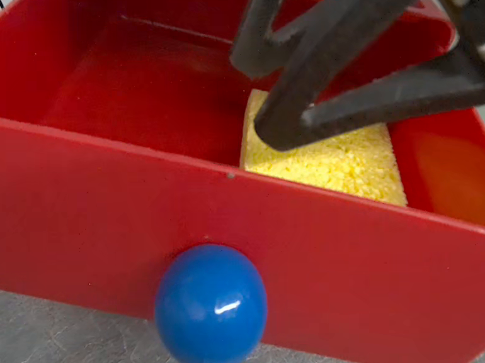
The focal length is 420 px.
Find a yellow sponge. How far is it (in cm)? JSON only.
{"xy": [348, 162], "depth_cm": 17.3}
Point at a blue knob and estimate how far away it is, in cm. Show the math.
Pixel: (213, 290)
Edges: (157, 296), (265, 319)
Span in the image = √((265 − 157)² + (319 − 296)²) = 110 px
Actual span ≈ 2.9 cm
Distance from the camera = focal length × actual span ÷ span in the image = 420 × 2.9 ÷ 110 = 11.1 cm
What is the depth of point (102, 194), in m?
0.114
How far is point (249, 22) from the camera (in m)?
0.150
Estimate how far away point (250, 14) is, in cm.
14.9
